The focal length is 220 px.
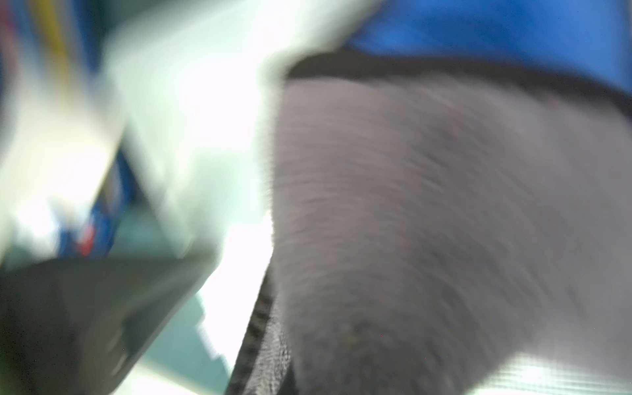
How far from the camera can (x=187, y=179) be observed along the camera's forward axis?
0.14m

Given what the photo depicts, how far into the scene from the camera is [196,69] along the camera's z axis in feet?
0.38

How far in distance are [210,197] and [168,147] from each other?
0.04 metres

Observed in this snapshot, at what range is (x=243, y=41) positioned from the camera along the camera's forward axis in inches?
4.12

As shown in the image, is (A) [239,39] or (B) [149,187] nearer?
(A) [239,39]

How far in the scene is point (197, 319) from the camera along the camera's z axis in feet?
0.62

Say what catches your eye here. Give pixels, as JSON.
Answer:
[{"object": "cloth", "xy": [427, 222]}]

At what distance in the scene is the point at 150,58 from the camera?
119mm

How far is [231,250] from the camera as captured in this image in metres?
0.15

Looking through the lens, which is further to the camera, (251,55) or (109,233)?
(109,233)

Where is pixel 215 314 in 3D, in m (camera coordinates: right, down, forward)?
(-0.081, 0.090, 0.180)

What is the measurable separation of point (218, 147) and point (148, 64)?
0.181 ft

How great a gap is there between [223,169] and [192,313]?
0.13 meters

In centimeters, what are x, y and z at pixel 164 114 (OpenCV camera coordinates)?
(-8.8, -4.4, 12.9)

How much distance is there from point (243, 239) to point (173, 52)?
10.3cm

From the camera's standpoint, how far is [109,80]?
130 mm

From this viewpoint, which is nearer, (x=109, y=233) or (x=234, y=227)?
(x=234, y=227)

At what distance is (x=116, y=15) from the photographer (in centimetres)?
11.7
